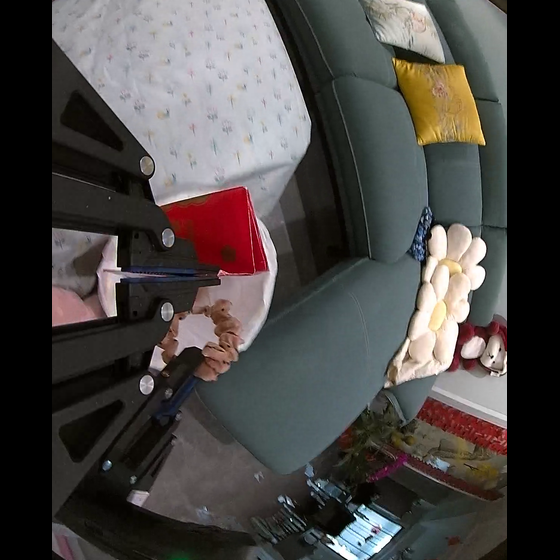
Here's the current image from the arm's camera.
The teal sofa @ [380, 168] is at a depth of 66 cm.
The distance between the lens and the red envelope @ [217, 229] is 13 cm.
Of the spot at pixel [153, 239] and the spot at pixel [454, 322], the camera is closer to the spot at pixel [153, 239].
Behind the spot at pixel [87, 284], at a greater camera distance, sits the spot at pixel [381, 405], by 121 cm.
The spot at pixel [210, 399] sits 49 cm from the camera.
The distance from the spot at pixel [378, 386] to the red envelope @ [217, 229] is 111 cm.
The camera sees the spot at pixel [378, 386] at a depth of 96 cm.
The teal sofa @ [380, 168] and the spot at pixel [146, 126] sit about 69 cm from each other.
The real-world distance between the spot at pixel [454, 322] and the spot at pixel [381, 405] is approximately 86 cm.
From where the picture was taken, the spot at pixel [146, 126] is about 21 cm away.
